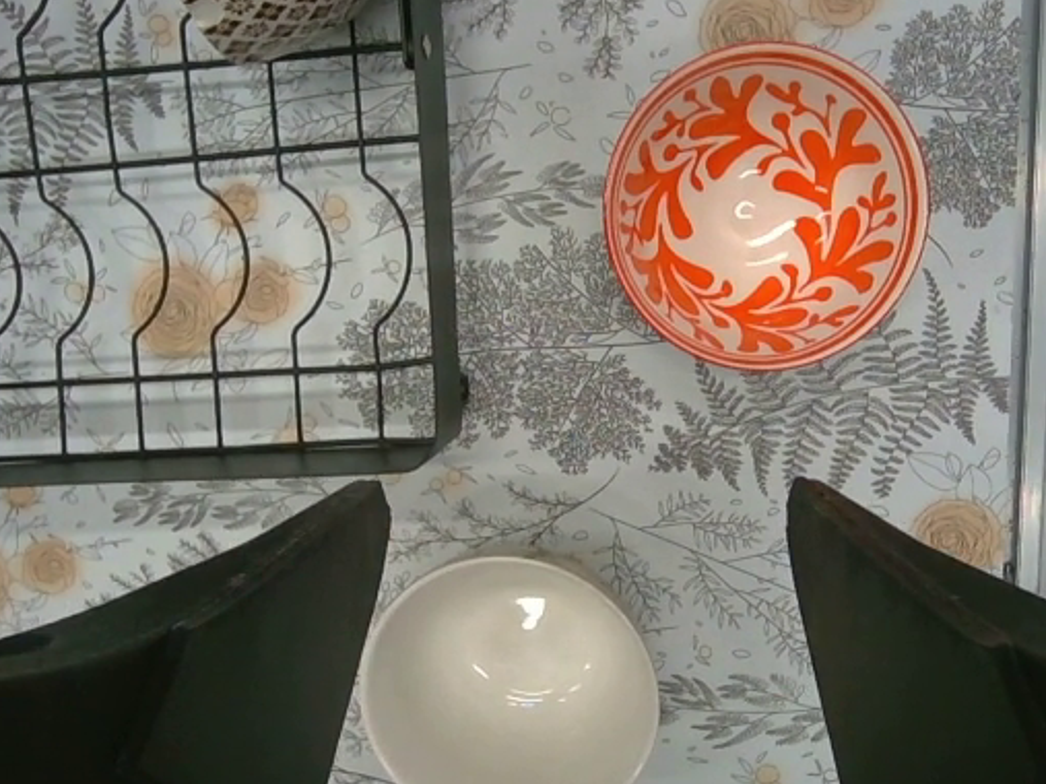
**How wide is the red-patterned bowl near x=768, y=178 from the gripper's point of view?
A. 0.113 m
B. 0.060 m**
A

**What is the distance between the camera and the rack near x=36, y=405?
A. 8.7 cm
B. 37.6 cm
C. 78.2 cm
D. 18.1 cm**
B

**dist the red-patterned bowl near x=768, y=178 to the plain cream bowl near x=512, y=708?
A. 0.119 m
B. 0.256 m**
B

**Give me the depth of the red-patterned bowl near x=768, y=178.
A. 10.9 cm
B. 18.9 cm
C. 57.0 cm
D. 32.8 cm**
D

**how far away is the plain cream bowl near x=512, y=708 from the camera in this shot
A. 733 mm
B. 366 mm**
B

